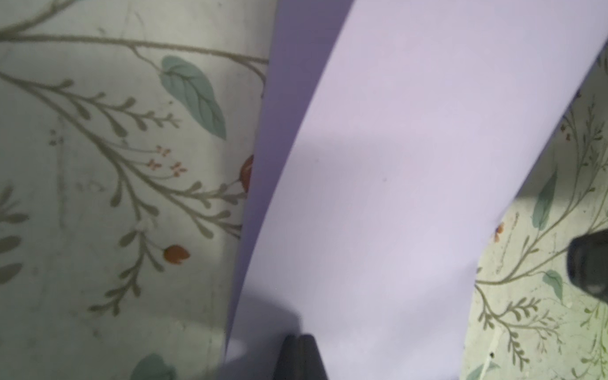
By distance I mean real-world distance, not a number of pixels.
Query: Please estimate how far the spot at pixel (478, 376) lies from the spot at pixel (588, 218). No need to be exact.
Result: 109 mm.
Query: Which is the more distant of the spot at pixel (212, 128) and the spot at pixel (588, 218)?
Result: The spot at pixel (588, 218).
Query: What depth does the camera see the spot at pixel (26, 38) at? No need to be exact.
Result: 64 mm.
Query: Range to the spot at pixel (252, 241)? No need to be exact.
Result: 88 mm.
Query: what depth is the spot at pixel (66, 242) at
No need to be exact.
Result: 71 mm.
